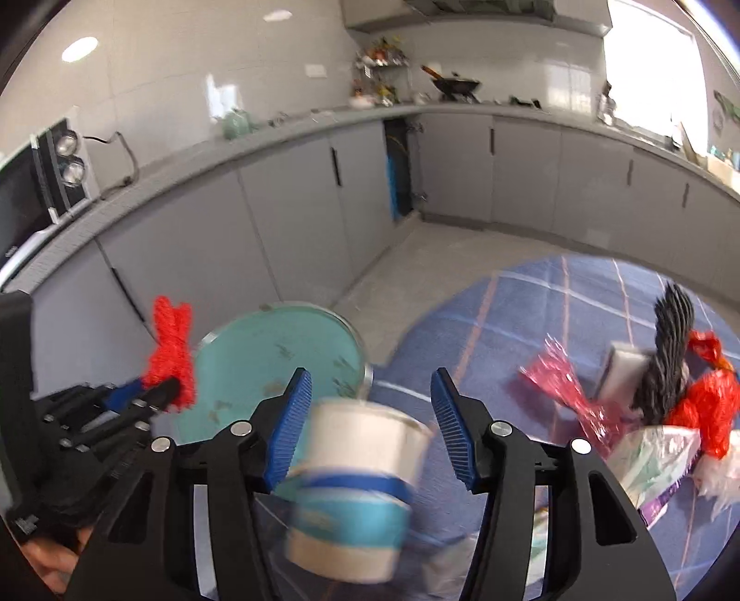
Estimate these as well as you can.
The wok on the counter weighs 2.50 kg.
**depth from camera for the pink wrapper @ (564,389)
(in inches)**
6.4in

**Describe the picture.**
Black gripper jaws with blue pads reach toward a white container with blue bands, beside crumpled wrappers on a checked cloth, in a kitchen with grey cabinets.

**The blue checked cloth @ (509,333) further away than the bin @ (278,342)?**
no

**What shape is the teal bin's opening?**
Round

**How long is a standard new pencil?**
A standard new pencil is about 19 cm long.

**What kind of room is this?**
It is a kitchen with grey cabinets and a long counter.

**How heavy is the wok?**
2.50 kg

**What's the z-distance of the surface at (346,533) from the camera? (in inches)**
3.6in

